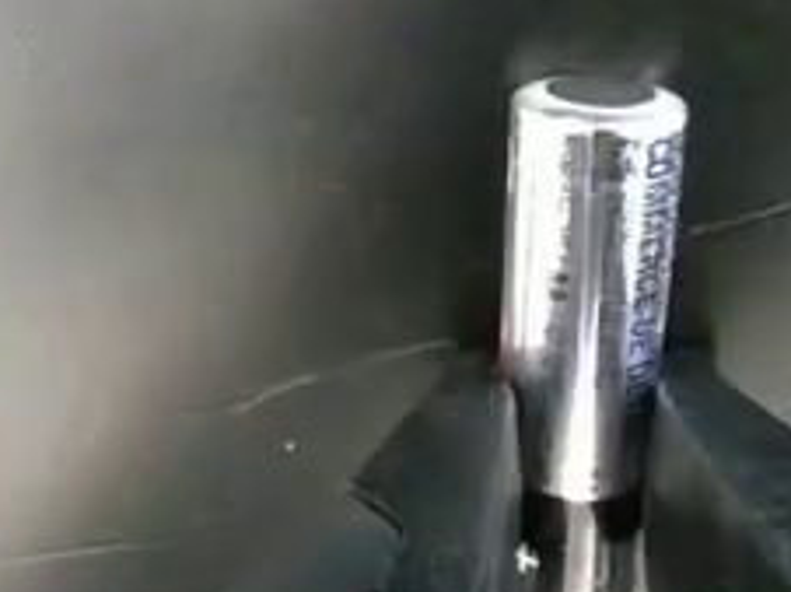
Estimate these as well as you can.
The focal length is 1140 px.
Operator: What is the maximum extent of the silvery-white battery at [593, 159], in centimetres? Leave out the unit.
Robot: 3.5
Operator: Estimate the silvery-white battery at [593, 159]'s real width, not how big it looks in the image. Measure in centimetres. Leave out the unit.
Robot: 1.3
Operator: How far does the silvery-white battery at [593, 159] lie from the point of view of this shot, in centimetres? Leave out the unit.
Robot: 8.8
